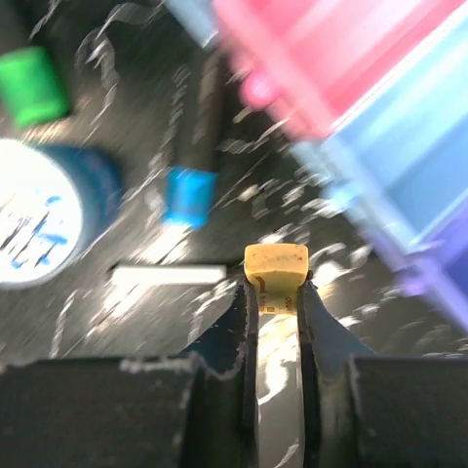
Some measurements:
Prompt: A tight bounding box around the yellow-capped marker at (275,267) must grow to also include the green cap at (21,75). Which side edge has to be pushed outward, the right or left one? Answer in JSON.
Response: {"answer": "left"}

Prompt: If you cropped rows off the bottom of the photo one at a time, which of the green cap at (21,75) or the blue-capped marker at (190,180) would disappear first? Answer in JSON.
Response: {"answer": "the blue-capped marker"}

Prompt: Suppose a calibration error shifted a marker from the green cap at (21,75) to the blue-capped marker at (190,180). In which direction is the shift, left or right? Answer in JSON.
Response: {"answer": "right"}

Prompt: If this picture were rotated 90 degrees clockwise, which of the blue-capped marker at (190,180) or the green cap at (21,75) would be further left? Answer in JSON.
Response: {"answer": "the blue-capped marker"}

